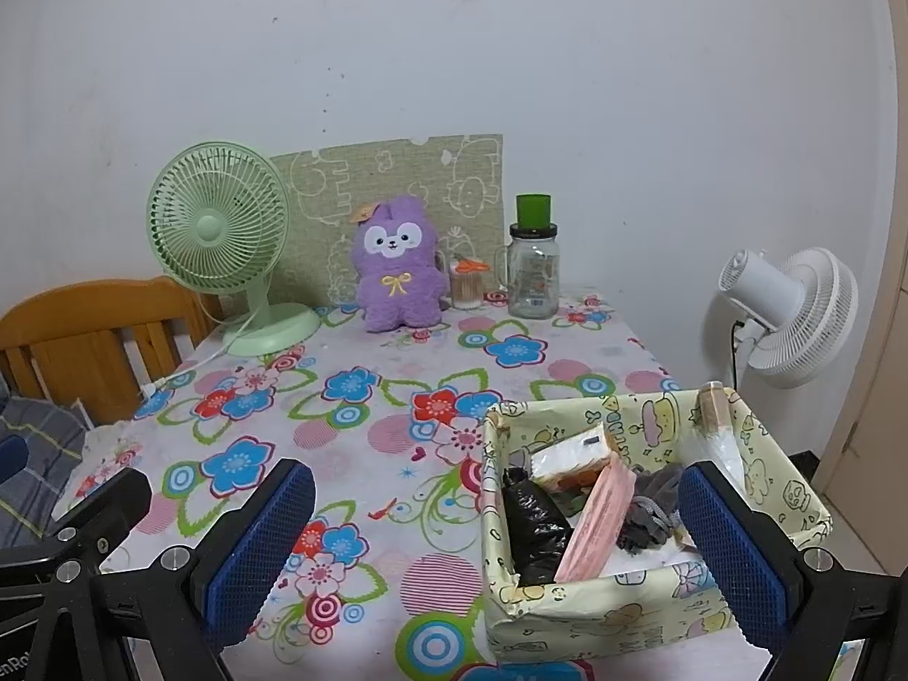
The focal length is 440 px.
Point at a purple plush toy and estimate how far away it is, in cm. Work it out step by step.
Pixel: (393, 244)
Edge pixels: (356, 269), (434, 258)
Apparent size = √((434 - 356)² + (269 - 258)²) = 79 px
True size ≈ 12.5 cm
Distance from the camera = focal length · true size / apparent size = 440 · 12.5 / 79 = 69.6 cm
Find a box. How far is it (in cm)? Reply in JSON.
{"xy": [631, 612], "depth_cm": 17.0}
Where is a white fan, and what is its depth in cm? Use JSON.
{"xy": [802, 305], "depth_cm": 65.9}
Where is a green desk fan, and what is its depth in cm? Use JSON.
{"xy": [218, 202], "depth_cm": 46.9}
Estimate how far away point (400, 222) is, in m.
0.675
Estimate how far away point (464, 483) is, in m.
0.371
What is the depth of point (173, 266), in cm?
49.7
